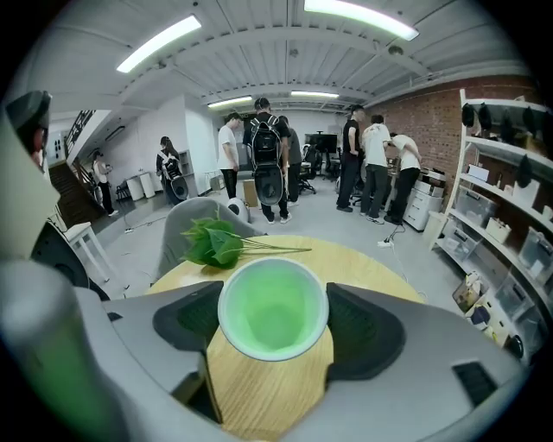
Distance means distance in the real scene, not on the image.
the spot at (195, 135) ↔ the spot at (209, 187) distance: 5.4 feet
camera depth of the spot at (178, 123): 8.1 feet
the spot at (388, 272) camera depth: 0.8 feet
the spot at (310, 259) camera range: 1.0 feet
range to the spot at (195, 135): 9.7 feet
farther target (the spot at (209, 187), the spot at (268, 189)): the spot at (209, 187)
distance the spot at (310, 259) to the spot at (268, 189): 4.2 feet
